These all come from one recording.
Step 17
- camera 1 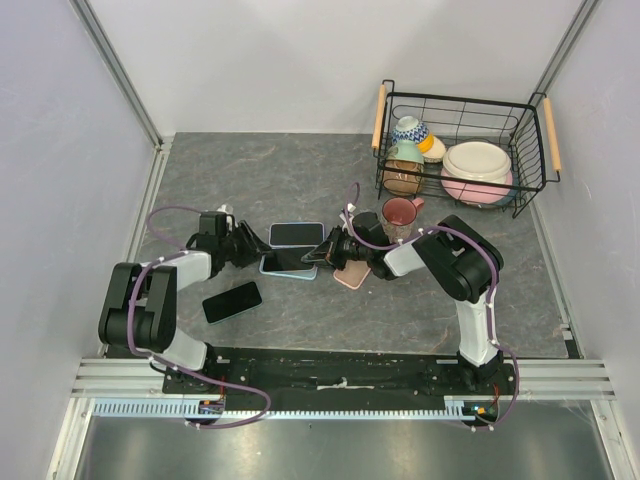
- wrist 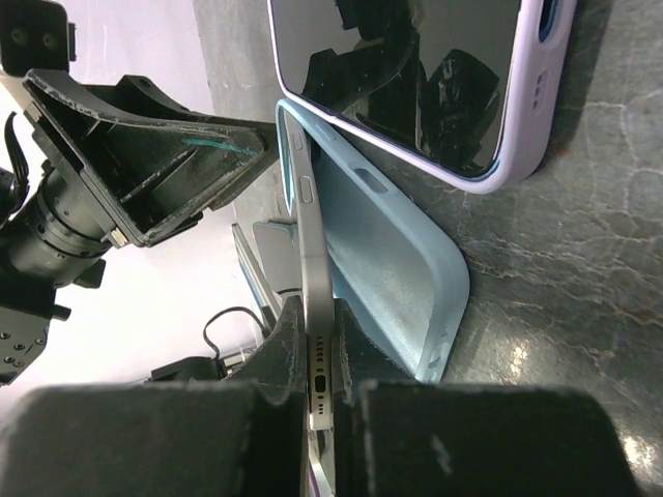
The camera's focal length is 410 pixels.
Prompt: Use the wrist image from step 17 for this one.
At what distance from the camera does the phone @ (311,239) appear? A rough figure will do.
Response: approx. 5 inches

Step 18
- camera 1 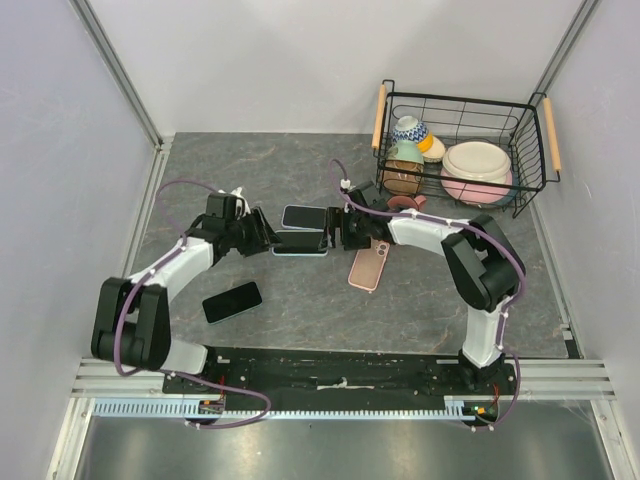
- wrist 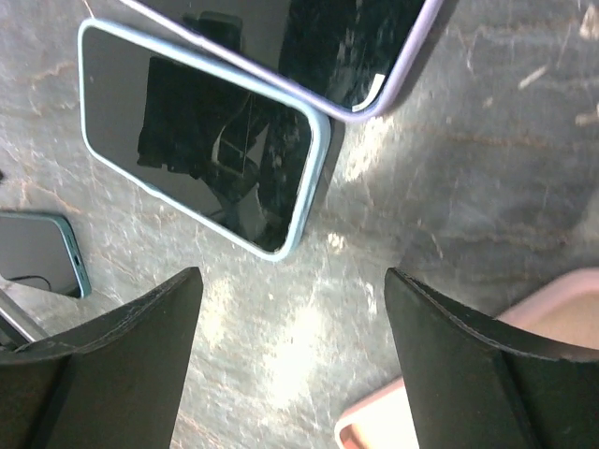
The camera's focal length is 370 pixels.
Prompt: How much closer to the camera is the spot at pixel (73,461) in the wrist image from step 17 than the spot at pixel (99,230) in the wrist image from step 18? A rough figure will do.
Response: 9 inches

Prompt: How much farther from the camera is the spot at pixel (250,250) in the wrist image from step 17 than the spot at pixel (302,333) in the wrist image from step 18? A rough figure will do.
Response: 15 inches

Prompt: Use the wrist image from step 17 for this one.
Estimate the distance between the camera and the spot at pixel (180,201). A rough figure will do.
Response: approx. 8 inches

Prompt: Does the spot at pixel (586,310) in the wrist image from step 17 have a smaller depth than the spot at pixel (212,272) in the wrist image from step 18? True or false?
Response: true

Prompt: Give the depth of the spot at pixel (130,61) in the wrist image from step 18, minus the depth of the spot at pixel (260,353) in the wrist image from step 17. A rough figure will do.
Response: 3 inches

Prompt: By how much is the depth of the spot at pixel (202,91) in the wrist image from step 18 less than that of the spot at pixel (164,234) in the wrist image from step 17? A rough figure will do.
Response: 2 inches

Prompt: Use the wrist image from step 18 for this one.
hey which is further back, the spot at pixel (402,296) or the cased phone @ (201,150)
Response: the cased phone @ (201,150)

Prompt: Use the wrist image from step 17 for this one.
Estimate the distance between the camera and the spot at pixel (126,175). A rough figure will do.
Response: approx. 8 inches

